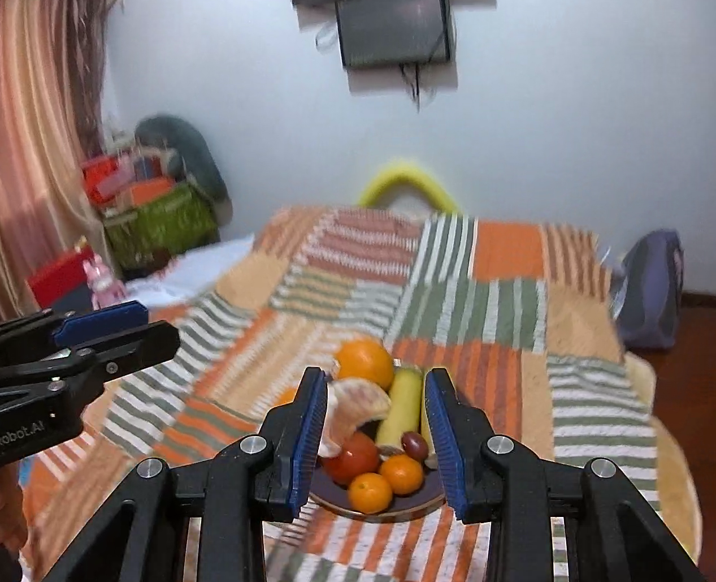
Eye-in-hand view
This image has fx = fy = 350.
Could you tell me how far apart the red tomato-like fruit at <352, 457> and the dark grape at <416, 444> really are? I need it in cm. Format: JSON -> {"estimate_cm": 5.5}
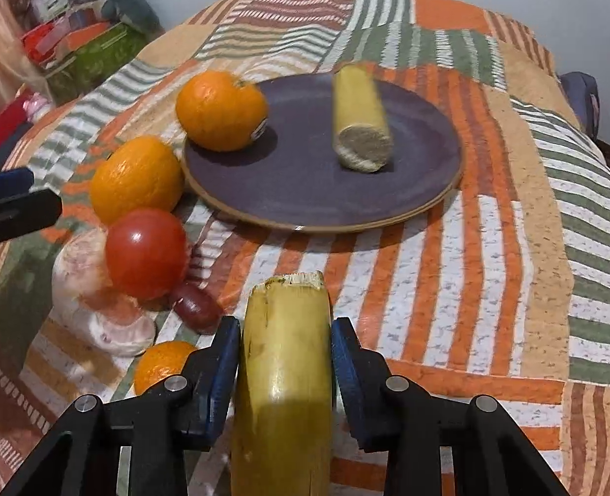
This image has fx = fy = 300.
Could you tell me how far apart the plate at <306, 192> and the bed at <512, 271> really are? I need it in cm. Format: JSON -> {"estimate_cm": 12.7}
